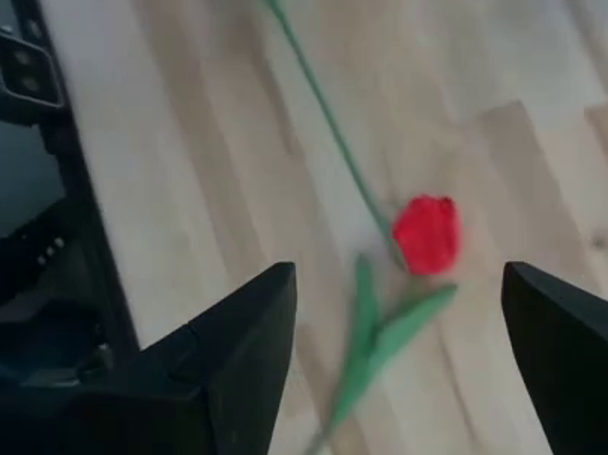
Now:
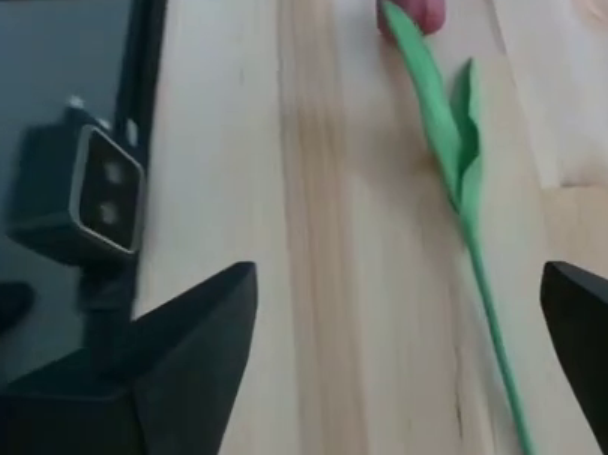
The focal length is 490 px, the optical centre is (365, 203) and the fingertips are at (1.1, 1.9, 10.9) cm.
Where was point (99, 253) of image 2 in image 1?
[38, 110]
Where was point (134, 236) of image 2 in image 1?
[58, 96]
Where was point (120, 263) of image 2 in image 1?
[57, 115]
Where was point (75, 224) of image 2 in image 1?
[8, 93]
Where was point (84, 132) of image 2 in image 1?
out of view
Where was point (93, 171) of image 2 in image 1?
[6, 59]
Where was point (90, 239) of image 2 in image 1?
[26, 102]
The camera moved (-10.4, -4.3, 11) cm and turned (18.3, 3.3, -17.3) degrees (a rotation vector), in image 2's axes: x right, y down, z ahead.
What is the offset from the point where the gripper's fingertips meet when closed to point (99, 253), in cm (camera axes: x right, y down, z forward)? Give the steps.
In image 1: (38, 110)
Lens distortion: small
With the camera's turn undone = (38, 110) rotated by (-18.3, -3.3, 17.3) degrees = (30, 168)
Shift in y = 168 − 253 = -85 px
Pixels from centre = 168 − 203 = -35 px
Depth = (focal length × move down − pixels from centre × move ahead) / shift = (490 × (-4.3) − (-35) × 11) / (-85) = (-2107 − (-385)) / (-85) = -1722 / (-85) = 20.3 cm
Right of the camera = (x − centre x) × depth / focal length = (99 − 365) × 20.3 / 490 = -11.0 cm
Down from the camera = (y − centre y) × depth / focal length = (253 − 203) × 20.3 / 490 = 2.1 cm
From the fingertips = (right, down, depth) − fingertips = (-11.0, 2.1, 20.3) − (1.1, 1.9, 10.9) = (-12.1, 0.2, 9.4) cm
Is that point where the fingertips would close? no
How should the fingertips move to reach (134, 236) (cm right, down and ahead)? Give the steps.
In image 1: (58, 96)
Lens distortion: small
With the camera's turn undone = (58, 96) rotated by (-18.3, -3.3, 17.3) degrees = (56, 161)
Shift in x = 56 − 134 = -78 px
Pixels from centre = 56 − 365 = -309 px
Depth = (focal length × move right − pixels from centre × move ahead) / shift = (490 × (-10.4) − (-309) × 11) / (-78) = (-5096 − (-3399)) / (-78) = -1697 / (-78) = 21.8 cm
Right of the camera = (x − centre x) × depth / focal length = (134 − 365) × 21.8 / 490 = -10.3 cm
Down from the camera = (y − centre y) × depth / focal length = (236 − 203) × 21.8 / 490 = 1.5 cm
From the fingertips = (right, down, depth) − fingertips = (-10.3, 1.5, 21.8) − (1.1, 1.9, 10.9) = (-11.4, -0.4, 10.9) cm
Is that point where the fingertips would close? no
